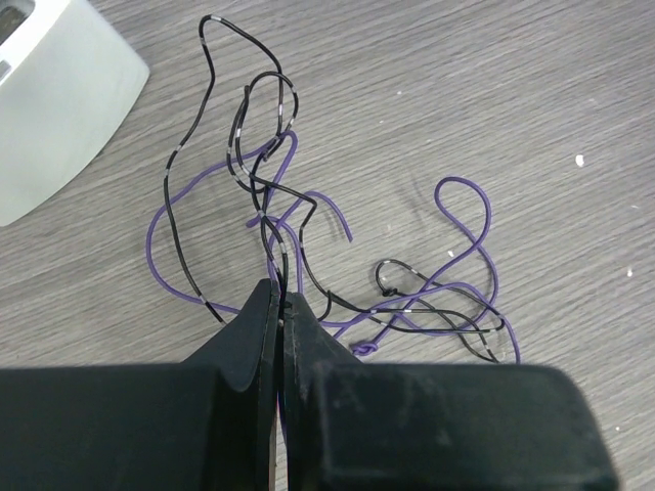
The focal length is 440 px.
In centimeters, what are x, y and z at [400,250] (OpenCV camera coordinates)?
(3.3, 0.2, 20.8)

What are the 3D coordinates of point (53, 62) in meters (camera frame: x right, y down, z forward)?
(-0.085, -0.056, 0.129)

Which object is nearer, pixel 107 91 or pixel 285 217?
pixel 107 91

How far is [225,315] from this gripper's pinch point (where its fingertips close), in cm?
5.4

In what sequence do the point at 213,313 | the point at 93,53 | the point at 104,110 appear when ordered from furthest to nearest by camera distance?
the point at 213,313
the point at 104,110
the point at 93,53

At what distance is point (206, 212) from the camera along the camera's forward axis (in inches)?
7.49

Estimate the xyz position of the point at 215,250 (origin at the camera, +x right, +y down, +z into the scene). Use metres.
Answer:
(-0.050, 0.002, 0.191)

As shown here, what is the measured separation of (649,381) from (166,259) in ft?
0.802

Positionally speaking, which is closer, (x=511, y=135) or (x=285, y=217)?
(x=285, y=217)

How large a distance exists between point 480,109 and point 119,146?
0.166 metres

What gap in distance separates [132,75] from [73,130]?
3.4cm

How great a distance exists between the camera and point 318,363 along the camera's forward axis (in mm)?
84

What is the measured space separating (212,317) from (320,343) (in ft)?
0.354

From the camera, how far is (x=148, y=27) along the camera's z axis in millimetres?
185

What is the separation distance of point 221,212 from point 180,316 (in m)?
0.049

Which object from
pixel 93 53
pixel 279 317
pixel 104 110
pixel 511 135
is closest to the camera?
pixel 279 317

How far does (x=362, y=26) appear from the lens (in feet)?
0.668

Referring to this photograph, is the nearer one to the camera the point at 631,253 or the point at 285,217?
the point at 285,217

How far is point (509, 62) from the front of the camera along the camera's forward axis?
21.8 centimetres

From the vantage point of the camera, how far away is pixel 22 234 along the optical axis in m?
0.175

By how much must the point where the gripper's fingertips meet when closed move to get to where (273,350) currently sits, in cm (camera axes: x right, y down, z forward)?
(0.5, 0.3, -5.8)

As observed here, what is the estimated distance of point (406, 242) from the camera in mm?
209

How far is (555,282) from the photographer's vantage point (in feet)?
0.735

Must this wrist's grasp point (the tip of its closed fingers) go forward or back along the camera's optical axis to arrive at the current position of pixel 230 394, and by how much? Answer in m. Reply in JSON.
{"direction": "back", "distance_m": 0.108}

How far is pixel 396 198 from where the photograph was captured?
20.7cm

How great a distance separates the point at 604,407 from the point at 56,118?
0.276m

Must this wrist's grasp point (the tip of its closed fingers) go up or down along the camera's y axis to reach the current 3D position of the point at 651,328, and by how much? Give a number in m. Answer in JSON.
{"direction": "down", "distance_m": 0.023}
